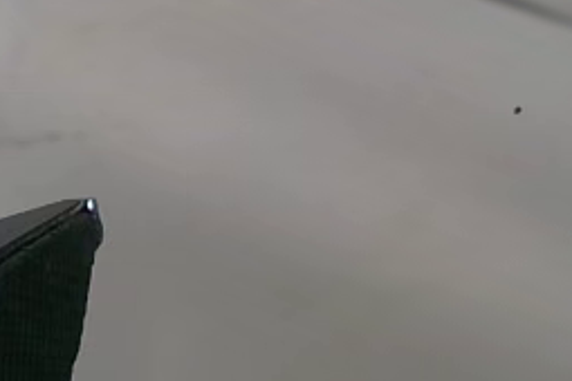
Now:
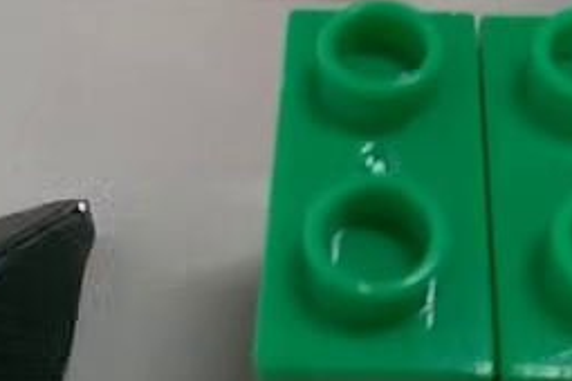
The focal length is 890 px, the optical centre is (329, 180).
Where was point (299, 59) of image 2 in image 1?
moved
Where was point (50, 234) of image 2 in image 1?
on the gripper
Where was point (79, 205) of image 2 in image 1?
on the gripper
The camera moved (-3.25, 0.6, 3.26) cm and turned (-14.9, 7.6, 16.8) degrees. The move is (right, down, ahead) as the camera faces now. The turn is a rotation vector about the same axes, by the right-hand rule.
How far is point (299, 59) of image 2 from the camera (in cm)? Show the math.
Same point in image 1: it moved, so can't triangulate
Estimated depth ≈ 7.6 cm
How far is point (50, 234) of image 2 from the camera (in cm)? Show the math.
Same point in image 1: it moves with the camera, so can't triangulate
Estimated depth ≈ 8.6 cm
